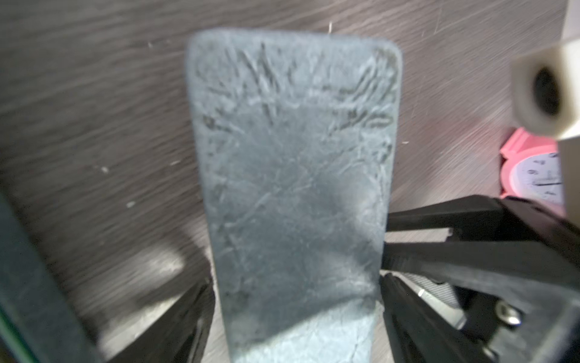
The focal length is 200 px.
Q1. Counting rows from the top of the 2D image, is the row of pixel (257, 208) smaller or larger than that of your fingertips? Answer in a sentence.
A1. The row number is smaller for pixel (257, 208).

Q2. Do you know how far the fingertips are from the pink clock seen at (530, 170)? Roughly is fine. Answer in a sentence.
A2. The Euclidean distance from the gripper fingertips to the pink clock seen at (530, 170) is 12 inches.

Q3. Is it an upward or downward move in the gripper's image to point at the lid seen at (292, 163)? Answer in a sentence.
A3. To point right at the lid seen at (292, 163), the image-frame shift for the gripper is up.

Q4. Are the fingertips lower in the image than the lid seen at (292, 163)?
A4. Yes.

